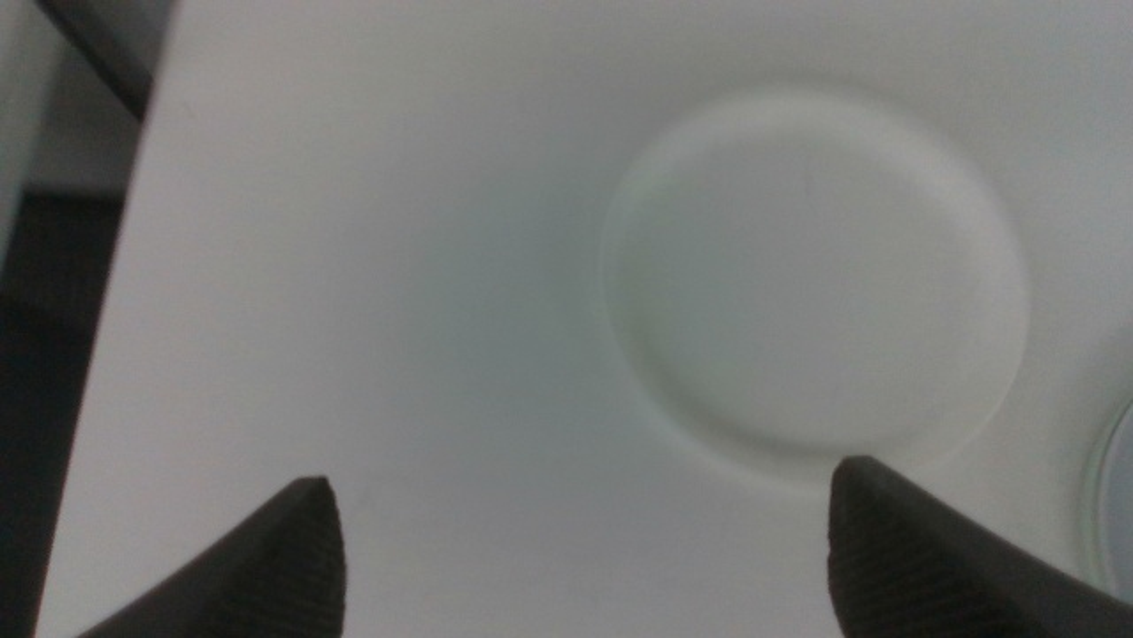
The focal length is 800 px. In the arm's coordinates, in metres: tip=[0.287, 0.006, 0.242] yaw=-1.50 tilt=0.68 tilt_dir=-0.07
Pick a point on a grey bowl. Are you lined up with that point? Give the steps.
Grey bowl: pixel (1116, 502)
Where the gripper would land if lowered vertically: (526, 558)
Gap right in the picture ≈ 0.249 m
Gap up in the picture ≈ 0.015 m
Picture right, in the arm's axes = (cos(yaw), sin(yaw)) = (cos(-1.50), sin(-1.50)) = (0.071, -0.997)
Picture up, in the arm's axes = (-sin(yaw), cos(yaw)) = (0.997, 0.071)
Move = gap right * picture right + gap up * picture up = 0.249 * (0.071, -0.997) + 0.015 * (0.997, 0.071) = (0.033, -0.247) m
New position = tip + move = (0.287, 0.006) + (0.033, -0.247) = (0.320, -0.241) m
Length of the move = sqrt(0.033^2 + (-0.247)^2) = 0.249 m
Lined up (within 0.02 m)? 0.249 >= 0.02, so no
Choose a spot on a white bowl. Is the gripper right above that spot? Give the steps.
White bowl: pixel (815, 293)
Where the gripper would land if lowered vertically: (526, 558)
Gap right in the picture ≈ 0.131 m
Gap up in the picture ≈ 0.111 m
Picture right, in the arm's axes = (cos(yaw), sin(yaw)) = (cos(-1.50), sin(-1.50)) = (0.071, -0.997)
Picture up, in the arm's axes = (-sin(yaw), cos(yaw)) = (0.997, 0.071)
Move = gap right * picture right + gap up * picture up = 0.131 * (0.071, -0.997) + 0.111 * (0.997, 0.071) = (0.120, -0.123) m
New position = tip + move = (0.287, 0.006) + (0.120, -0.123) = (0.407, -0.117) m
Length of the move = sqrt(0.120^2 + (-0.123)^2) = 0.172 m
Lined up (within 0.02 m)? 0.172 >= 0.02, so no
